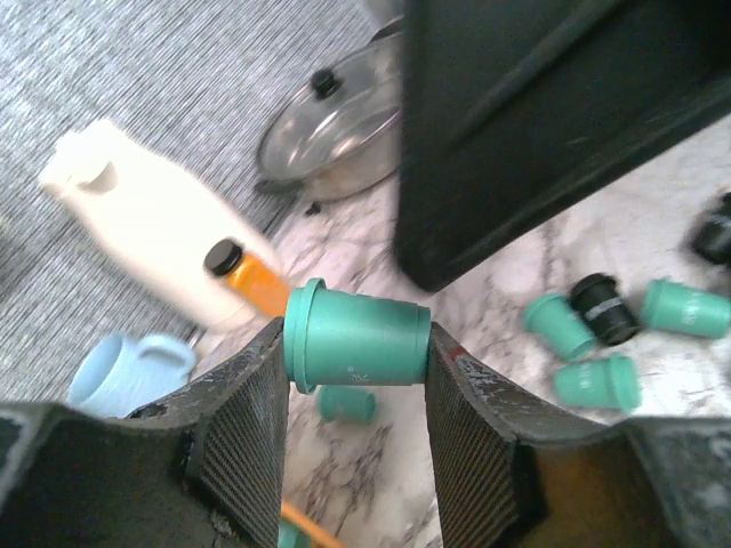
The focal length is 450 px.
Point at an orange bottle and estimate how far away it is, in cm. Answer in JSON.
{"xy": [244, 273], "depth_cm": 45.3}
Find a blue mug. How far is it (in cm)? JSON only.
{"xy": [128, 371], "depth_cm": 46.3}
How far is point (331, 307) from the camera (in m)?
0.139
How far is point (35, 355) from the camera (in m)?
0.513
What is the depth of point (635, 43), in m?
0.079
